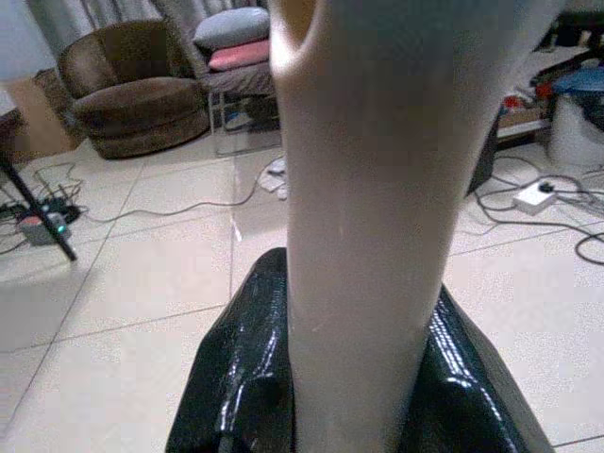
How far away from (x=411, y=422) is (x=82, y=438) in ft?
3.24

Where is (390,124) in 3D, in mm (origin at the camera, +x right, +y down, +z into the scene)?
(12, -15, 56)

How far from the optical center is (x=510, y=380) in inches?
2.38

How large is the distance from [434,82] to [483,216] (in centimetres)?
120.3

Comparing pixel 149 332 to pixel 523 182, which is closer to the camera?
pixel 149 332

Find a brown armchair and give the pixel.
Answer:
[132, 99]

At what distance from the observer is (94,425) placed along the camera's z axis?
82.9 cm

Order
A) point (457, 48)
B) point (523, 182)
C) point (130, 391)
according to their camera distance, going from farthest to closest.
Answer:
1. point (523, 182)
2. point (130, 391)
3. point (457, 48)

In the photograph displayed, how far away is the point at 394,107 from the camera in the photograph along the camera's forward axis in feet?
0.18

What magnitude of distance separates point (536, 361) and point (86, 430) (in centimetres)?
95.8

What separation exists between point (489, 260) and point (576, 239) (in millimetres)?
240

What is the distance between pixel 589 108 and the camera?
109.9 centimetres

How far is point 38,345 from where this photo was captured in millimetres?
1039

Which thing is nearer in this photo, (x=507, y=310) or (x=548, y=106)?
(x=507, y=310)

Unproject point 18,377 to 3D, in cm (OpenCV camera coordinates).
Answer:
(-72.4, 37.7, 96.8)

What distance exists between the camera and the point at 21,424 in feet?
2.83

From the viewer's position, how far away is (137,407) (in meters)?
0.84

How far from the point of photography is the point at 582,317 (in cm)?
83.4
